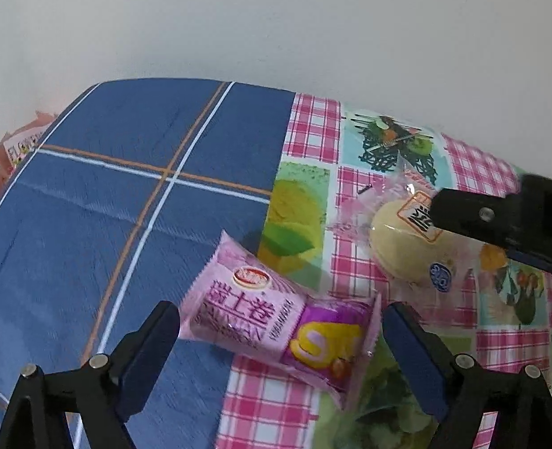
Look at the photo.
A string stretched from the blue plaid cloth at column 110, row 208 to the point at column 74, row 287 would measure 2.7 inches.
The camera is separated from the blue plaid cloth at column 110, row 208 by 7.3 inches.
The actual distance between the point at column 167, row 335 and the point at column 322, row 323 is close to 2.6 inches.
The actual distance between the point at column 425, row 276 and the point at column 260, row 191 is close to 5.1 inches.
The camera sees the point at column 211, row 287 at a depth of 5.1 inches.
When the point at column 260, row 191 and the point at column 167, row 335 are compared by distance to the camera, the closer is the point at column 167, row 335.
